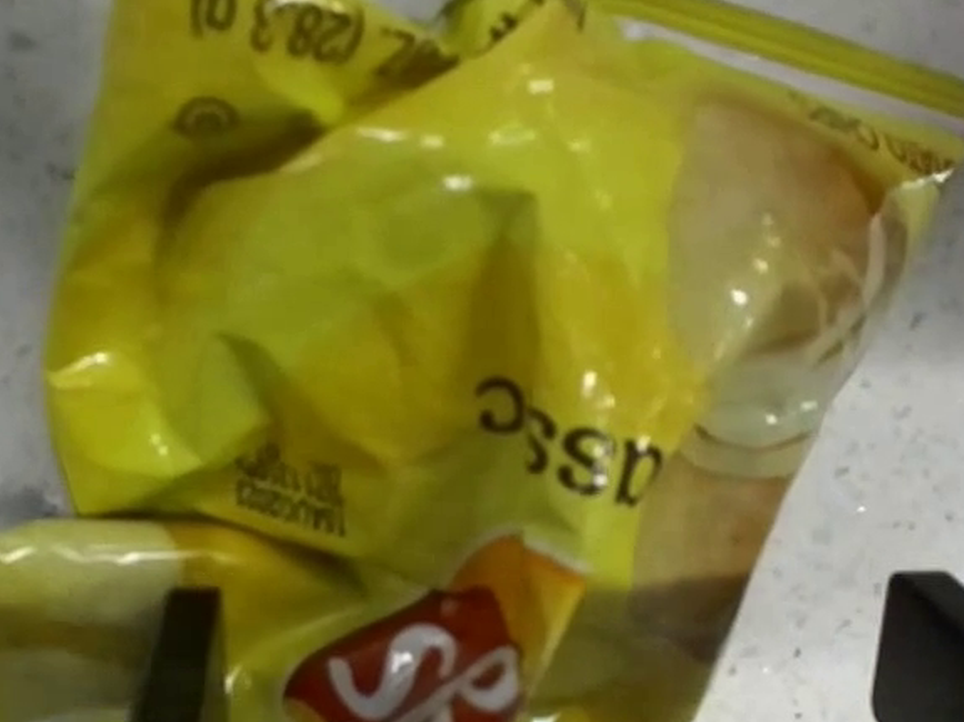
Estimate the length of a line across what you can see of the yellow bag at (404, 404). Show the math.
Actual size ~ 9.2 cm
Edge pixels: (55, 286), (769, 528)
Size in pixels = sqrt((769 - 55)**2 + (528 - 286)**2) = 754 px
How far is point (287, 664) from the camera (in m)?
0.147
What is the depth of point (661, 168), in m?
0.131
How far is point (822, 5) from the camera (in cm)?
16.9
